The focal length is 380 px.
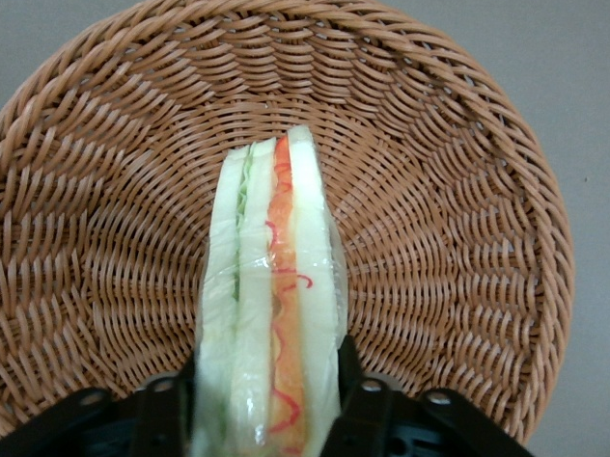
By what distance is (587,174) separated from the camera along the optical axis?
232 mm

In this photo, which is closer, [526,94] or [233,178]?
[233,178]

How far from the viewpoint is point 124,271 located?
0.704 ft

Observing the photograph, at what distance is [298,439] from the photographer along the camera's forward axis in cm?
12.4

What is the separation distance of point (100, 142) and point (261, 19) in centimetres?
10.2

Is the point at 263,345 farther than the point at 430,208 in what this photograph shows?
No

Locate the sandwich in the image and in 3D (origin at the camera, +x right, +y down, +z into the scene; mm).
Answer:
(271, 315), at (-12, 32, 138)

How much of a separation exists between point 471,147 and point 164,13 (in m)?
0.153

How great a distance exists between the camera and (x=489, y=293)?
202 millimetres

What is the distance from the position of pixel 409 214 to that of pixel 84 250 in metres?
0.189

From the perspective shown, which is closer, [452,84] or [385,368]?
[452,84]

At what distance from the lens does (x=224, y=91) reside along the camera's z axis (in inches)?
7.89

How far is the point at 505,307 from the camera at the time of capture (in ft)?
0.640

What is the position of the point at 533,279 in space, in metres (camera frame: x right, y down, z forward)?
(0.112, 0.025, 0.181)

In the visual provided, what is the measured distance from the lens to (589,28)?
22.2cm

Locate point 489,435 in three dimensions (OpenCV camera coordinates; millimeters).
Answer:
(46, 51, 91)

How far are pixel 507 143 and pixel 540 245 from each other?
5.1cm

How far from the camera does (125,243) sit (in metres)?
0.212
